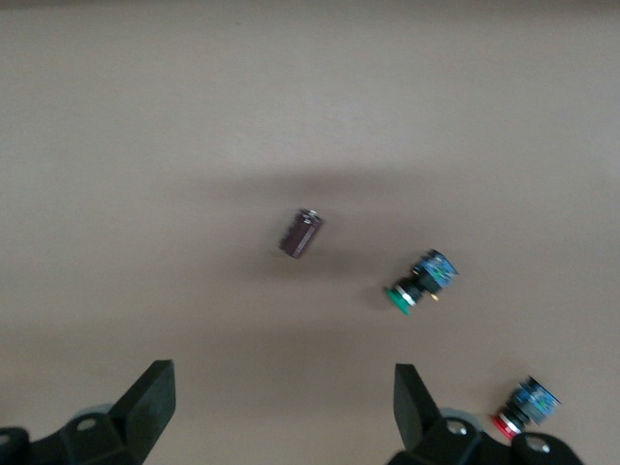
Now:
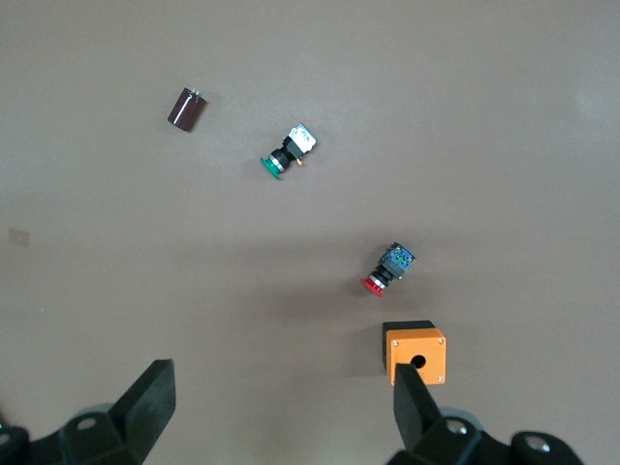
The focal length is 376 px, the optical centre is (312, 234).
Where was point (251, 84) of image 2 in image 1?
[376, 202]
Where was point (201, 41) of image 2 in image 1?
[318, 151]
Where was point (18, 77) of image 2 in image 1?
[98, 193]
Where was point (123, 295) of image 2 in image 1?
[214, 430]
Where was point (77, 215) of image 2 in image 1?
[163, 345]
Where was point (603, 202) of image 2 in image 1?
out of view
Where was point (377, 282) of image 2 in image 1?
[511, 424]
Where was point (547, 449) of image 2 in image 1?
on the gripper
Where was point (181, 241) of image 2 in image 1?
[284, 374]
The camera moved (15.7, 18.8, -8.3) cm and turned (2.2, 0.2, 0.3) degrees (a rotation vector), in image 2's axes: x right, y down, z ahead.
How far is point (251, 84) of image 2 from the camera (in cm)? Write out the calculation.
Match in image 1: (376, 202)
Lens distortion: small
Corrected for the turn = (376, 202) rotated by (-2.2, -0.2, -0.3) degrees = (374, 216)
Shift in y = 216 - 84 = 132 px
Pixels from centre = 216 - 234 = -18 px
Depth = (focal length * move down - pixels from centre * move ahead) / shift = (376 * 18.8 - (-18) * (-8.3)) / 132 = (7068.8 - 149.4) / 132 = 6919.4 / 132 = 52.4 cm
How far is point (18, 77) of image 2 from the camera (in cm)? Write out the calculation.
Match in image 1: (98, 193)
Lens distortion: small
Corrected for the turn = (98, 193) rotated by (-2.2, -0.2, -0.3) degrees = (97, 209)
Shift in y = 209 - 77 = 132 px
Pixels from centre = 209 - 234 = -25 px
Depth = (focal length * move down - pixels from centre * move ahead) / shift = (376 * 18.8 - (-25) * (-8.3)) / 132 = (7068.8 - 207.5) / 132 = 6861.3 / 132 = 52.0 cm
